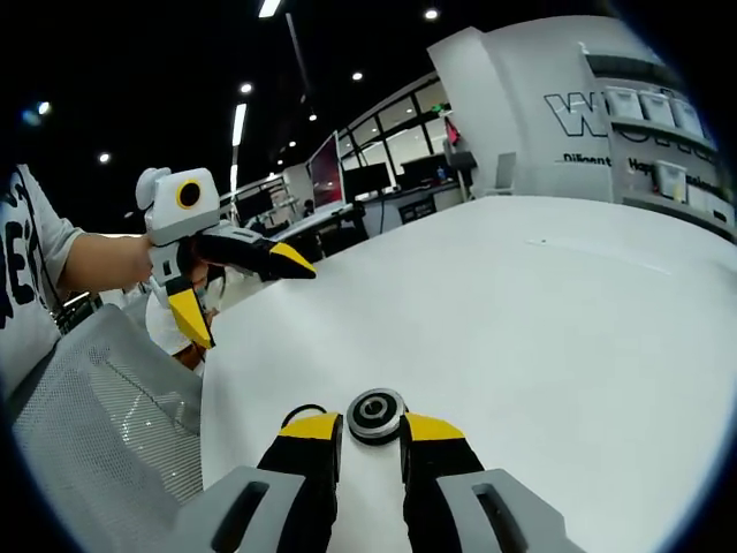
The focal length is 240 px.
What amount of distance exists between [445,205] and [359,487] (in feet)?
8.142

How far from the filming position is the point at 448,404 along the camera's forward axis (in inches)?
6.33

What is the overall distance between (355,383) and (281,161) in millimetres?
5245

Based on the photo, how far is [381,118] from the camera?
341.7cm

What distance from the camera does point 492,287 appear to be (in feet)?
0.953

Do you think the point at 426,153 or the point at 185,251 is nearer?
the point at 185,251

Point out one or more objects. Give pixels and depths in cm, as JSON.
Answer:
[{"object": "wheel", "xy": [377, 414], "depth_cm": 14.8}]

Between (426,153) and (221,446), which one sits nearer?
(221,446)

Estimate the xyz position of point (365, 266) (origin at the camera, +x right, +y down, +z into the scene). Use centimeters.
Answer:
(-1.2, -5.3, 50.3)

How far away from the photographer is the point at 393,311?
30.8 centimetres

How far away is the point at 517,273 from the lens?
0.300m

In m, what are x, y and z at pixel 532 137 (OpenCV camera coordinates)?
(1.423, -1.366, 1.468)

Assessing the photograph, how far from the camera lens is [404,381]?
19.6 cm

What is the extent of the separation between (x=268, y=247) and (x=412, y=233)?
51.3 centimetres

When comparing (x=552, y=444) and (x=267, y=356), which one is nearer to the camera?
(x=552, y=444)

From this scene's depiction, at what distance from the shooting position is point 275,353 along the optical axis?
0.955ft

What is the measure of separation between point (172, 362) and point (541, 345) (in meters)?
0.449

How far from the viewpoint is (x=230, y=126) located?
92.19 inches
